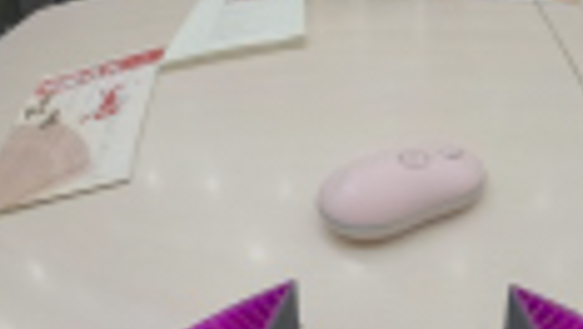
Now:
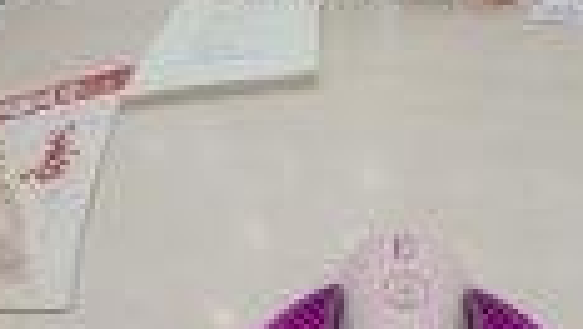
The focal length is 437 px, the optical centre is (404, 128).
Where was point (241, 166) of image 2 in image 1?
[255, 92]
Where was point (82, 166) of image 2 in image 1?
[133, 107]
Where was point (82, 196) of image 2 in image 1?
[136, 121]
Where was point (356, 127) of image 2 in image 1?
[334, 65]
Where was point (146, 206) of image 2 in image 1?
[188, 119]
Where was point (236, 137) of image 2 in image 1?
[250, 77]
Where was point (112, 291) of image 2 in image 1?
[163, 165]
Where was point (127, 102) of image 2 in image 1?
[165, 66]
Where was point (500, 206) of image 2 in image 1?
[430, 98]
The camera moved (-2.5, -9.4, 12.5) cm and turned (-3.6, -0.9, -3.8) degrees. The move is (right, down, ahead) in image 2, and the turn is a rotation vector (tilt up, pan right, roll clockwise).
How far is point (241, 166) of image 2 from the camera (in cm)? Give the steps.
Same point in image 1: (255, 92)
Lens distortion: too large to triangulate
Depth by eye ≈ 27.3 cm
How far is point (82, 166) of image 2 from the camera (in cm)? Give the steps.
Same point in image 1: (133, 107)
Lens distortion: too large to triangulate
Depth by eye ≈ 26.1 cm
